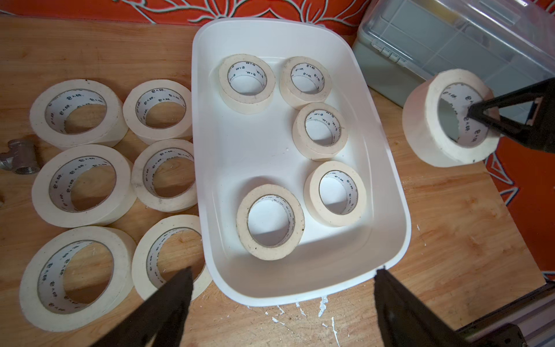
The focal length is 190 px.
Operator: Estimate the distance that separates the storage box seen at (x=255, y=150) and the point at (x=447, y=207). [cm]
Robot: Roughly 46.3 centimeters.
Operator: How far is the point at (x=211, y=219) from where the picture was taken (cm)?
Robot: Roughly 28.2 centimeters.
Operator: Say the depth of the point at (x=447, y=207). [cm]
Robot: Roughly 45.7 centimeters.
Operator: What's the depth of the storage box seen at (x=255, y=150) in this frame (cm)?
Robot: Roughly 39.4 centimeters.
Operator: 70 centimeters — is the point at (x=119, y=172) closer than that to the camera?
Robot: Yep.
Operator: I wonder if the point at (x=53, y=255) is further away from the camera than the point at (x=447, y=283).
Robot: Nope.
